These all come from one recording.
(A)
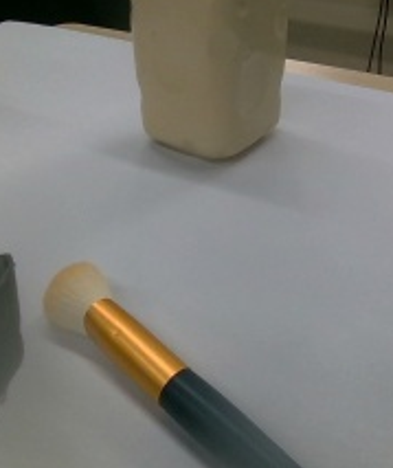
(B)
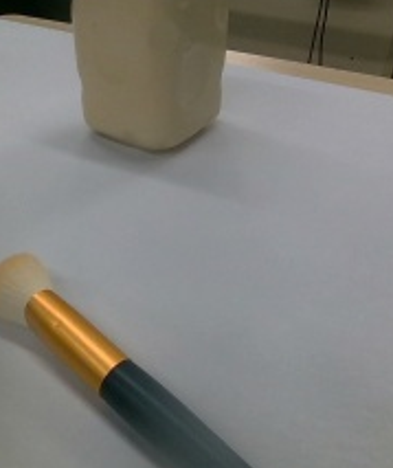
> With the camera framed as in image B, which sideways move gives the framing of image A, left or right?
left
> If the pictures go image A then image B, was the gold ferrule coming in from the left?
no
